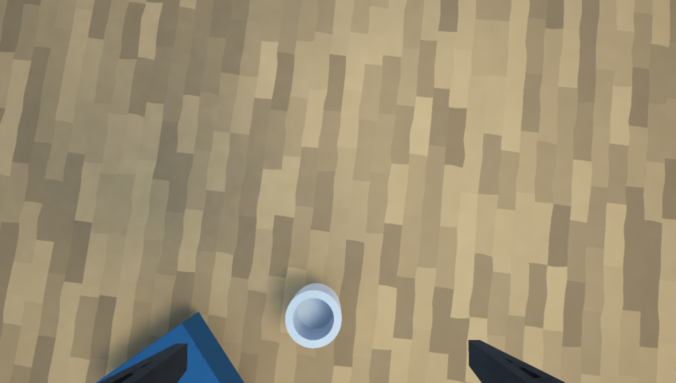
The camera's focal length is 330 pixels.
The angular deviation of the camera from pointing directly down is 4 deg.
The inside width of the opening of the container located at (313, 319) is 2.5 cm.
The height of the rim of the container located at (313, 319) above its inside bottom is 1.9 cm.
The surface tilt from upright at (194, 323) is 0 deg.
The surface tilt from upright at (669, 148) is 90 deg.
